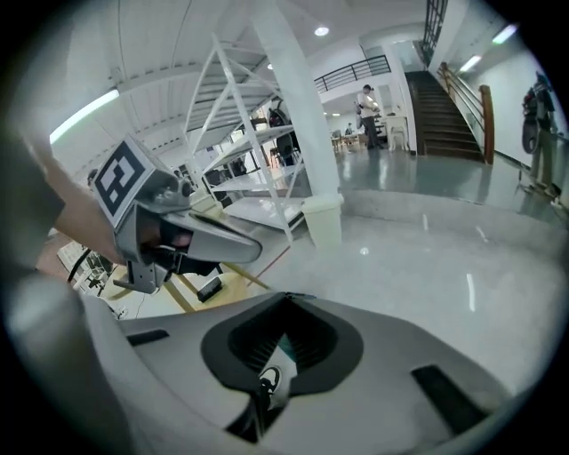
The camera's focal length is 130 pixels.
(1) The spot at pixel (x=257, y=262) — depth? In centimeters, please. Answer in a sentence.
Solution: From the lens, the spot at pixel (x=257, y=262) is about 127.4 centimeters away.
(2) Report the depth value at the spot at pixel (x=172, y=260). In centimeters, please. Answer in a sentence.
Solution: The estimated depth of the spot at pixel (x=172, y=260) from the camera is 13.4 centimeters.
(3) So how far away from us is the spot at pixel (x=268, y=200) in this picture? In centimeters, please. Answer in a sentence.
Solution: The range from the camera to the spot at pixel (x=268, y=200) is 221.5 centimeters.
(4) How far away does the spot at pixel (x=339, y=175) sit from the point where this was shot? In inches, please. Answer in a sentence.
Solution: The spot at pixel (x=339, y=175) lies at roughly 68.7 inches from the camera.
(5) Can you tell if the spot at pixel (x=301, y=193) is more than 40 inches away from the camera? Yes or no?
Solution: yes
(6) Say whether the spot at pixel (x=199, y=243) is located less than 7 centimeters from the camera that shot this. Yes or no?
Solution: no
